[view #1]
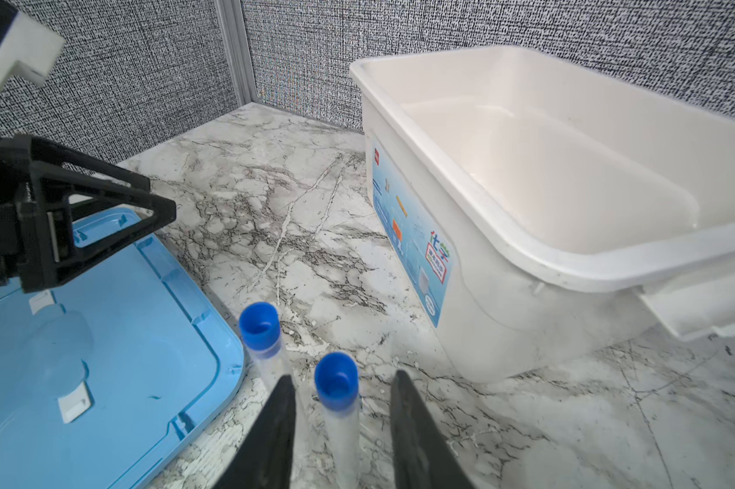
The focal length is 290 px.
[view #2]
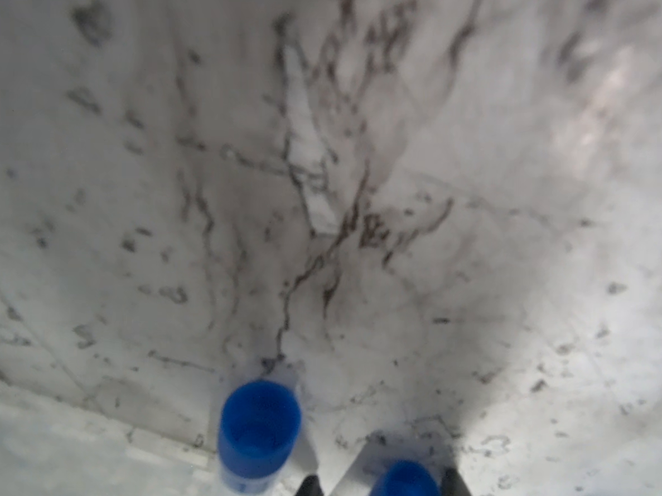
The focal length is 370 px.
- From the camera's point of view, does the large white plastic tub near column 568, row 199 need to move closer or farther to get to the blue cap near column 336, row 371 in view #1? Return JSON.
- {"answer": "closer"}
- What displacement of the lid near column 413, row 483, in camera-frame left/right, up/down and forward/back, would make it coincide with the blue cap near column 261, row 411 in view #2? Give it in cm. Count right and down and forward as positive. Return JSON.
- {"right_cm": -3.1, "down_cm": -2.1, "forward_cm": -1.6}
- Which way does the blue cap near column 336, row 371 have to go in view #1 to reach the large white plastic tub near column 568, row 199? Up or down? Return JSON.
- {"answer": "up"}
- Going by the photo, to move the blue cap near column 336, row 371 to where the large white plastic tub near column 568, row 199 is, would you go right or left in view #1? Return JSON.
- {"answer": "right"}
